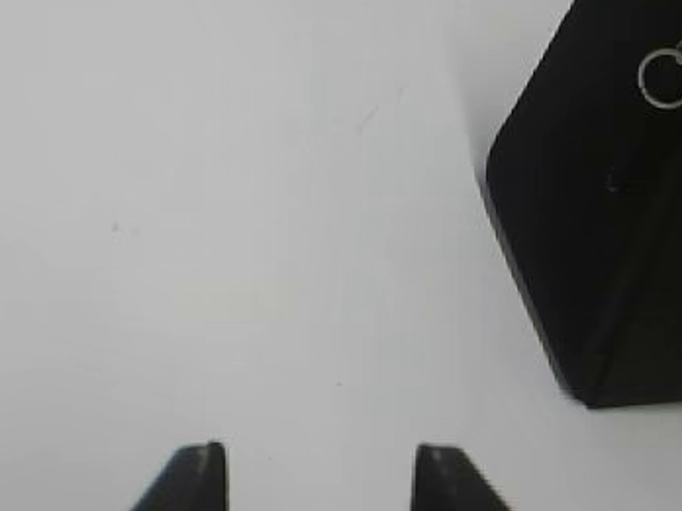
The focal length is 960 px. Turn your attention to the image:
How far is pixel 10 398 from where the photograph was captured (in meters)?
0.39

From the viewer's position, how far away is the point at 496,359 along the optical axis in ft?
1.45

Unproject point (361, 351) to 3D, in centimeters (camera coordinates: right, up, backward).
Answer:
(0.9, -4.3, -43.5)

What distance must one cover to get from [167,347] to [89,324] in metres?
0.04

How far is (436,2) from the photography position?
0.63 meters

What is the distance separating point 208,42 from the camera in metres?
0.57

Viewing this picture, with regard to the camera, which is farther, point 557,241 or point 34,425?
point 557,241

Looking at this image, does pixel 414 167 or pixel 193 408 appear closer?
pixel 193 408

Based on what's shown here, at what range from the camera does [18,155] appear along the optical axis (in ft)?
1.59

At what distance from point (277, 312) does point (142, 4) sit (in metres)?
0.24

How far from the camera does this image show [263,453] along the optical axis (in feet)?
1.29

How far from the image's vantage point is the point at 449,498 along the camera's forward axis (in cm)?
10.1

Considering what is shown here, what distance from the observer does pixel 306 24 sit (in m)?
0.59

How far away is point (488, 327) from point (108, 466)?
7.30 inches

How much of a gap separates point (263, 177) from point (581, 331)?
0.586 ft

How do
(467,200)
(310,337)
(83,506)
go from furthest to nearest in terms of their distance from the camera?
(467,200) > (310,337) > (83,506)

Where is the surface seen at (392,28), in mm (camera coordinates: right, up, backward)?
(32, 141, -602)

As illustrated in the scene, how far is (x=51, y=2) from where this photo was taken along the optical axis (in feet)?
1.87

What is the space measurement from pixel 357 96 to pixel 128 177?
145mm

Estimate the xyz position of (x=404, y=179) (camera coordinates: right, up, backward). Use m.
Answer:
(0.034, 0.041, -0.514)

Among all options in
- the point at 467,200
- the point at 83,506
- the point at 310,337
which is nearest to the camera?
the point at 83,506

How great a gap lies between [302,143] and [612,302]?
194 millimetres
